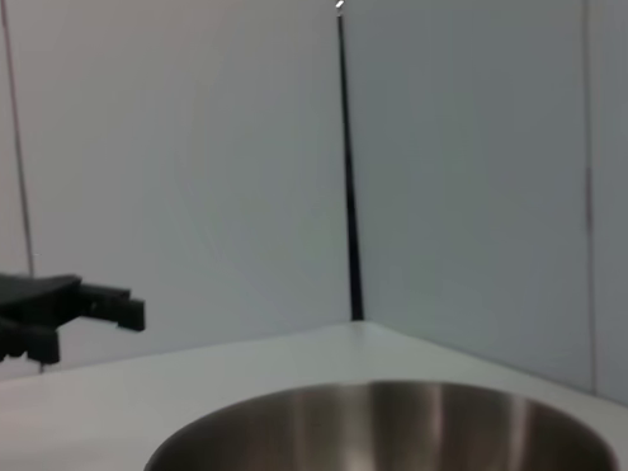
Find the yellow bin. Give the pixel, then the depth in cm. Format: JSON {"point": null, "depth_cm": null}
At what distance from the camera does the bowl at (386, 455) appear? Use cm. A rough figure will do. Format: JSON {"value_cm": 46}
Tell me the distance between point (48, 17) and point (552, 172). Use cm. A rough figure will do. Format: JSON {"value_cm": 56}
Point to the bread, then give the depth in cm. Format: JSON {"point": null, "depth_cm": null}
